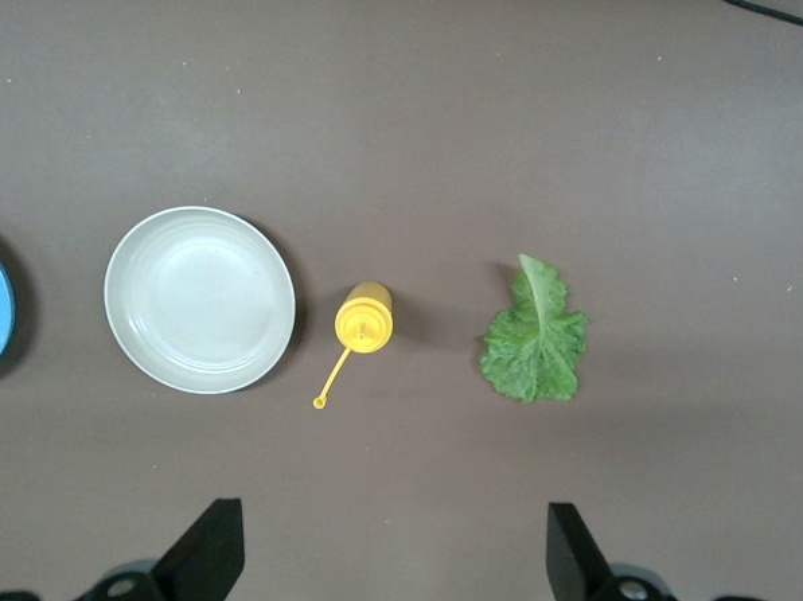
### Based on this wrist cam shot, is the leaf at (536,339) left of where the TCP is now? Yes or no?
no

